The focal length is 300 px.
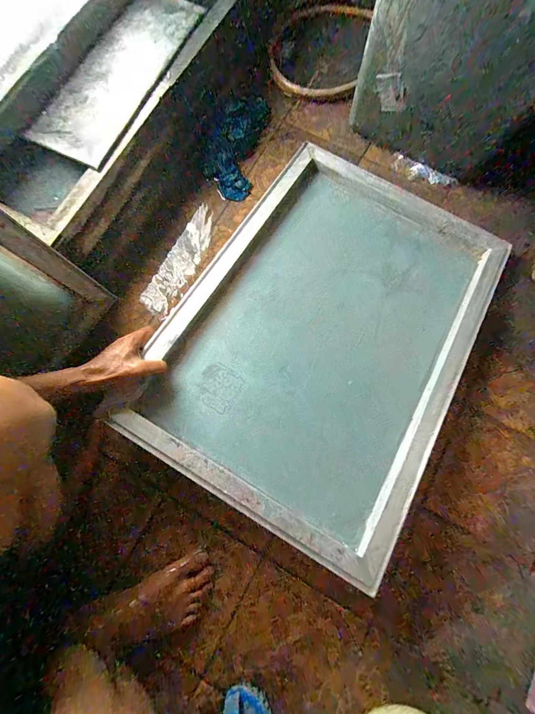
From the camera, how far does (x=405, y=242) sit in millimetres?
618

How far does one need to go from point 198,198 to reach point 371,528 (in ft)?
2.279

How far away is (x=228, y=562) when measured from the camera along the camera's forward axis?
0.496m

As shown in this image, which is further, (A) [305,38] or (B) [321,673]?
(A) [305,38]

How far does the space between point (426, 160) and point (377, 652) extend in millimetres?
916

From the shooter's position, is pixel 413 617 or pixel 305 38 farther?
pixel 305 38

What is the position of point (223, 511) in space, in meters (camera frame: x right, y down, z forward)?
(-0.075, 0.265, 0.518)

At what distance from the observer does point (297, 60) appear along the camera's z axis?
702 mm

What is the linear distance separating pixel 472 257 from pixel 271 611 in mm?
739

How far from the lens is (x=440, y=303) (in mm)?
579

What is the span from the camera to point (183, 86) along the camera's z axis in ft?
1.422

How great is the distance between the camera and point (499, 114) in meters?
0.553

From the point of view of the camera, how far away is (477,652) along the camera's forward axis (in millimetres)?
458

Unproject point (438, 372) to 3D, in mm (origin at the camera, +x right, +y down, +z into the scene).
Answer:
(295, 27, 522)

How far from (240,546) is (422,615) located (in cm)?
30.8

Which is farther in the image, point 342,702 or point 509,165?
point 509,165

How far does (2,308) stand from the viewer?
1.499ft

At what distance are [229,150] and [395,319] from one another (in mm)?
466

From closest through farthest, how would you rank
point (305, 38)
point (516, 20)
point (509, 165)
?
1. point (516, 20)
2. point (509, 165)
3. point (305, 38)

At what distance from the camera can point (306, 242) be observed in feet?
1.913

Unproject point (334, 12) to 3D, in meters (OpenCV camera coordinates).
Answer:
(0.149, -0.761, 0.669)

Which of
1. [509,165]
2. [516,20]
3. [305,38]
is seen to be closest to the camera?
[516,20]

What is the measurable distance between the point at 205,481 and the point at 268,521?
0.338 feet
